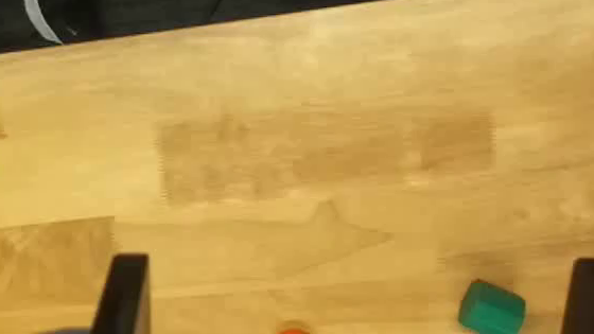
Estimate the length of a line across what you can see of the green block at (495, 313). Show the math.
Physical size ≈ 4.6 cm
Endpoints: (464, 300), (521, 324)
Apparent size = √((521 - 464)² + (324 - 300)²) = 62 px
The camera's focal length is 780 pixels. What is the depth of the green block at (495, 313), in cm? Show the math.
Distance = focal length × physical size / apparent size = 780 × 4.6 / 62 = 57.9 cm
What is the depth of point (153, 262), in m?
0.673
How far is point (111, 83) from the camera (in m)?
0.653
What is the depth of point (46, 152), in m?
0.671
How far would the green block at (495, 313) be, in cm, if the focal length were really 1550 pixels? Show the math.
Distance = focal length × physical size / apparent size = 1550 × 4.6 / 62 = 115.0 cm
